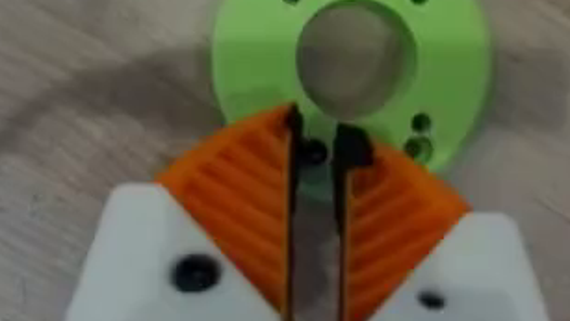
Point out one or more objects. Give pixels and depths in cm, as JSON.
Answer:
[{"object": "flat lime-green disc", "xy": [349, 49], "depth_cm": 22.1}]

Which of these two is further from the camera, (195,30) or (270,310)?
(195,30)

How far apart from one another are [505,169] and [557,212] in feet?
0.08

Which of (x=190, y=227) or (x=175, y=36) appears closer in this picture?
(x=190, y=227)

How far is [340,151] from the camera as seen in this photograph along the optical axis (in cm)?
18.7

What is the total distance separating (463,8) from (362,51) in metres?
0.04

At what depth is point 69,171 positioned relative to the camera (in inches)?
8.61

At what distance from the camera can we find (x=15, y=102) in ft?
0.71

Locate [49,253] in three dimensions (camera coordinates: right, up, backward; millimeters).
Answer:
(-74, -29, -220)

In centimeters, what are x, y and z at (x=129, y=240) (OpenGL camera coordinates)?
(-3.5, -1.8, -15.6)

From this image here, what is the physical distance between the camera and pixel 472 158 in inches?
9.11

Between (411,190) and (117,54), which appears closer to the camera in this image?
(411,190)

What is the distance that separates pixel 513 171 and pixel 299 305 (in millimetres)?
86

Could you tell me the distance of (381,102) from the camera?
223mm

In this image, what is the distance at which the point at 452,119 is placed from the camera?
217 mm

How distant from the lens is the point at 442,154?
0.728 feet

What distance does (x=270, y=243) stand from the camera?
0.523 feet
